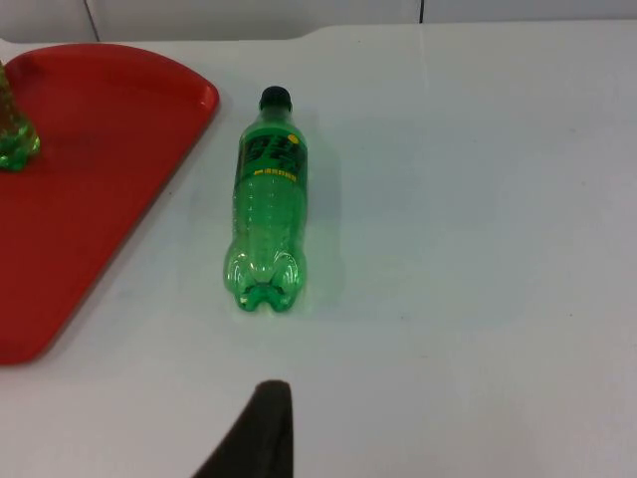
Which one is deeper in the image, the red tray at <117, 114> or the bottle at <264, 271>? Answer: Of the bottle at <264, 271> and the red tray at <117, 114>, the more remote from the camera is the red tray.
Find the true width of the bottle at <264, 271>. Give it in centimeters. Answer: The real width of the bottle at <264, 271> is roughly 6.0 centimeters.
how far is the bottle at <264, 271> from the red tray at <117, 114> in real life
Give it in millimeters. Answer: distance from the red tray at <117, 114> to the bottle at <264, 271> is roughly 301 millimeters
